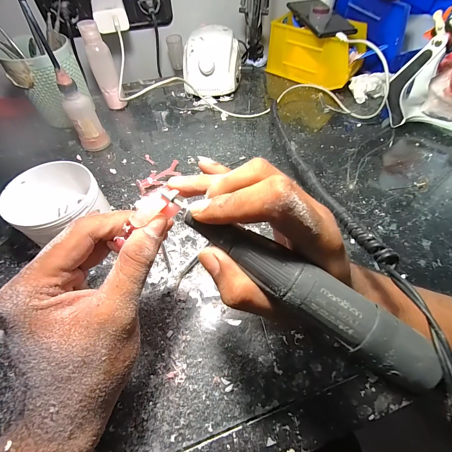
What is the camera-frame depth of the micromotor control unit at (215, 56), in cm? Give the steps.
Edges: (211, 24), (211, 97)
True size across the view ≈ 14.0 cm
Size in the image = 97 − 24 = 73 px
Focal length ≈ 240 px
Depth = focal length × true size / size in the image = 240 × 14.0 / 73 = 46.0 cm
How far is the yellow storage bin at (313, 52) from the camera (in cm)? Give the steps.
Edges: (268, 48), (363, 60)
True size across the view ≈ 19.3 cm
Size in the image = √((363 − 268)² + (60 − 48)²) = 96 px
Depth = focal length × true size / size in the image = 240 × 19.3 / 96 = 48.2 cm
